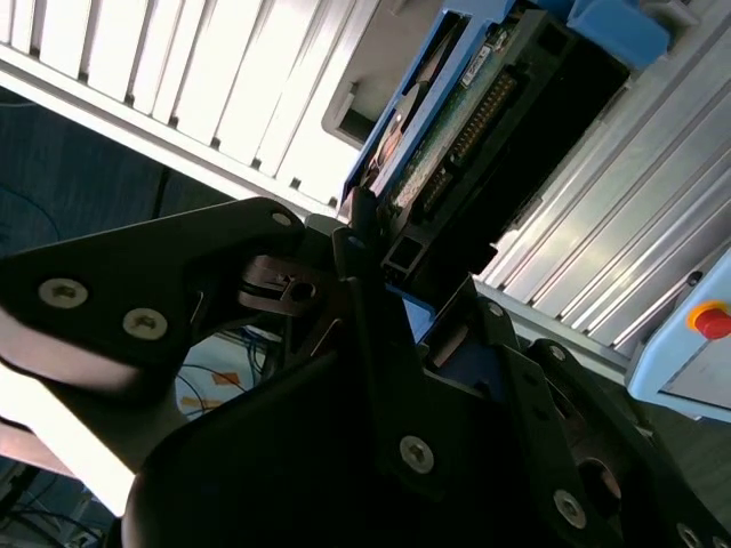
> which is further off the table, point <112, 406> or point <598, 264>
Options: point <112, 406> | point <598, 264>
point <112, 406>
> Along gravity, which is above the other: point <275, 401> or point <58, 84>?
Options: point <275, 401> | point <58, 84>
point <275, 401>
